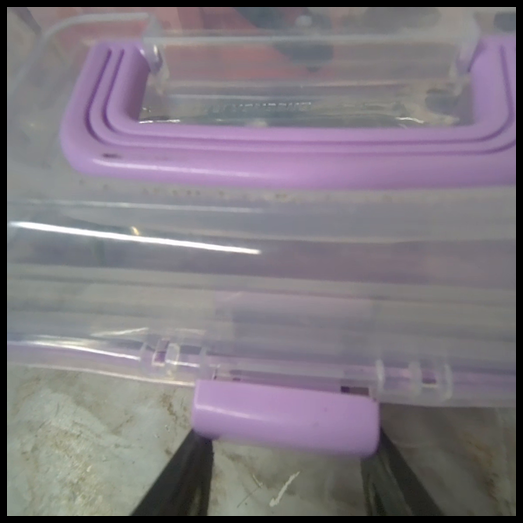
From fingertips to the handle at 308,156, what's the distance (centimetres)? 8.0cm
